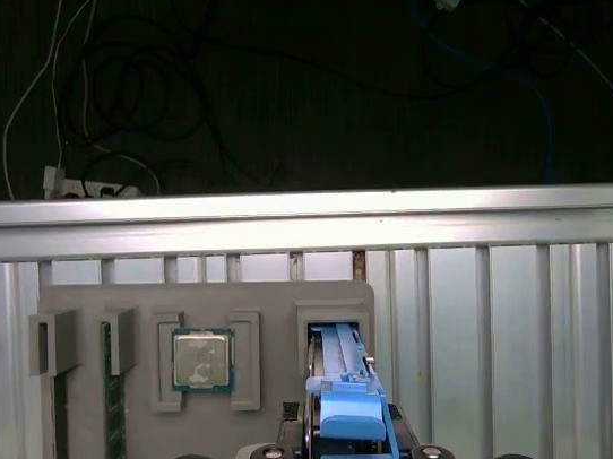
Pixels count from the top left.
(1) Assuming x increases rightward, does the processor chip at (x=203, y=361) have a larger x-coordinate than the image's centre pixel?
Solution: no
(2) If the gripper were lined up over the processor chip at (x=203, y=361) but meant to reach the disk, which way should it shift in the image, right or left?
Solution: right
